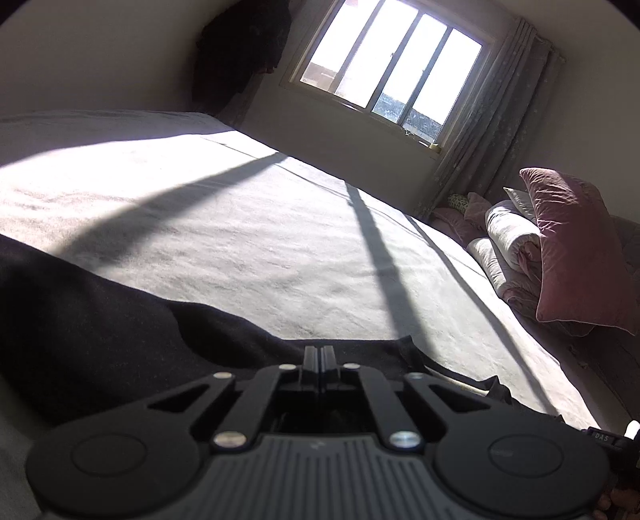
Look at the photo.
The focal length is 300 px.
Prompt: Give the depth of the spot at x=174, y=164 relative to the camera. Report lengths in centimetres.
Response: 51.5 cm

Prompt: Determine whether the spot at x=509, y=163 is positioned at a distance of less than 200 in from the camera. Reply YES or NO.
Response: YES

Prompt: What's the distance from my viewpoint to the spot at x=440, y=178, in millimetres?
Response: 2082 mm

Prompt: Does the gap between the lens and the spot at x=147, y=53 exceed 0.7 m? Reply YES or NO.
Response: YES

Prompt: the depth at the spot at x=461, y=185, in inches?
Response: 80.9 in

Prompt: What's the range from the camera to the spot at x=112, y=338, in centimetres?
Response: 15.5 cm

